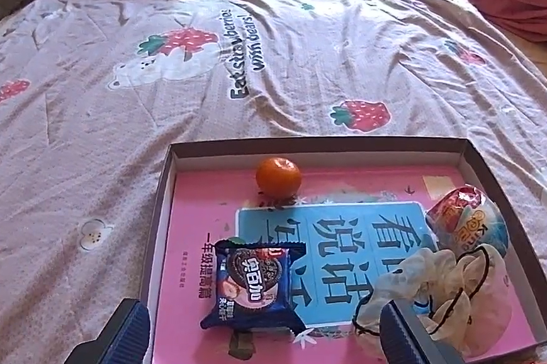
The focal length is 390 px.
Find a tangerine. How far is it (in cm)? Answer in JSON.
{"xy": [278, 176], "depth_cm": 32.4}
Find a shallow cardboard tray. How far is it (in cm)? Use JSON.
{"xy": [325, 146], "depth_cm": 36.1}
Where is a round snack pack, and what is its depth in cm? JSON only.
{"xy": [467, 219], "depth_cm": 26.4}
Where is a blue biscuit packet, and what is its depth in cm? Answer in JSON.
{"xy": [254, 286], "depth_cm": 25.5}
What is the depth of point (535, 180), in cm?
35.6
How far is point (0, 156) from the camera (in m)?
0.369
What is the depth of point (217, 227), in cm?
32.0
